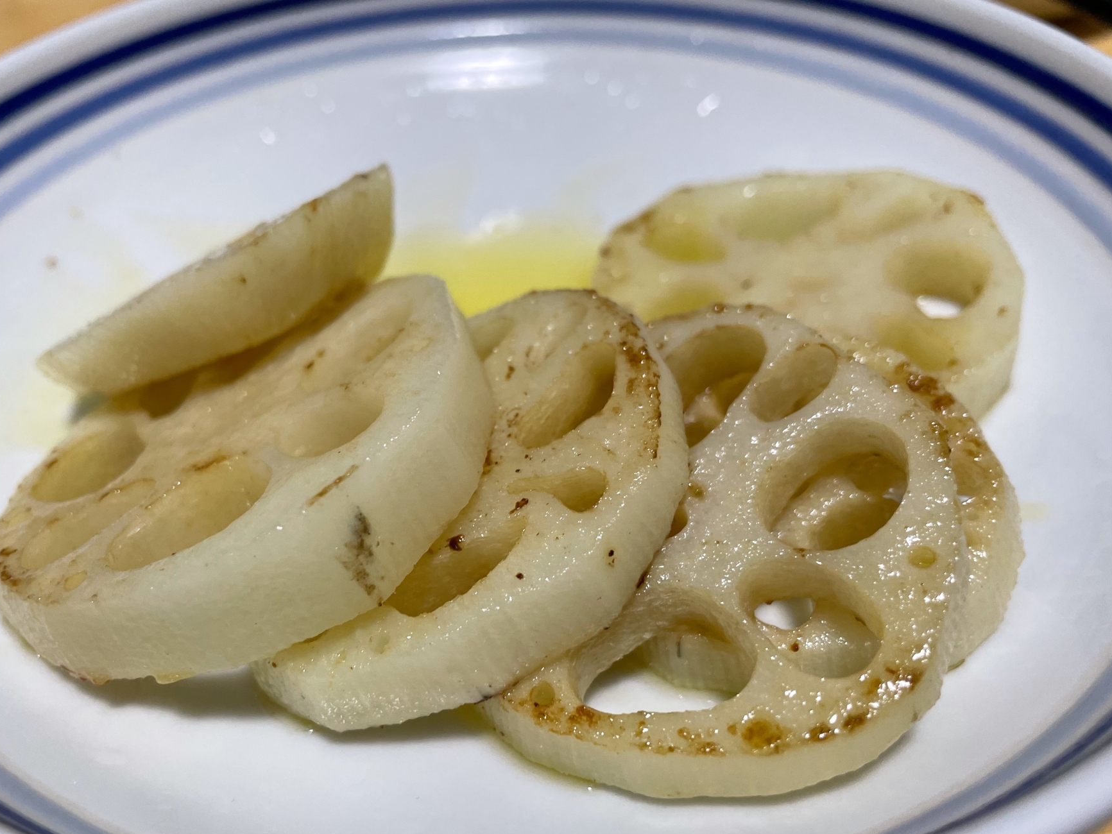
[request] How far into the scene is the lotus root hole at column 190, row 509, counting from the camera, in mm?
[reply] about 167 millimetres
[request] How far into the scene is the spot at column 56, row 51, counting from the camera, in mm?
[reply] about 243 millimetres
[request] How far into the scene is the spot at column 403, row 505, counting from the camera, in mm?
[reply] about 157 millimetres
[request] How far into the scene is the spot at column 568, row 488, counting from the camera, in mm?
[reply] about 164 millimetres
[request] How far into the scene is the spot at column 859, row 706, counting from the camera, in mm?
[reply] about 149 millimetres
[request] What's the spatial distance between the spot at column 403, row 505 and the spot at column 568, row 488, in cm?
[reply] about 1.9 centimetres
